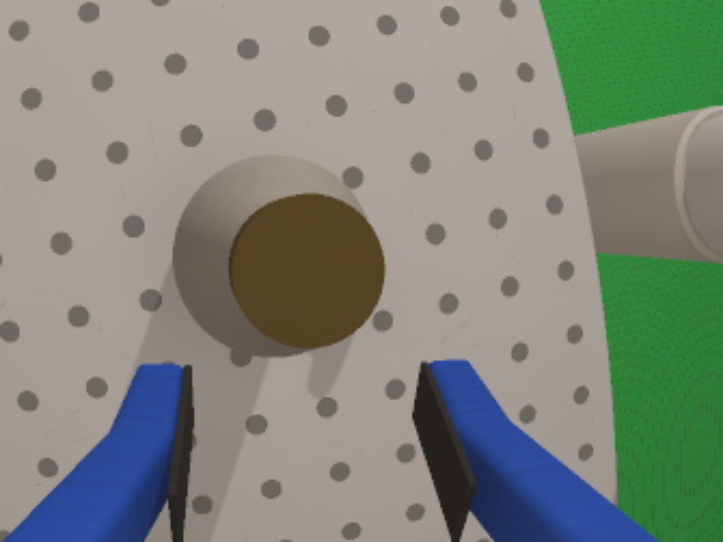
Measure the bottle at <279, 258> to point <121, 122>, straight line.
7.5 in

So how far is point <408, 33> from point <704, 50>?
46.1 in

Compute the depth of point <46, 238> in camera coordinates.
10.8 in

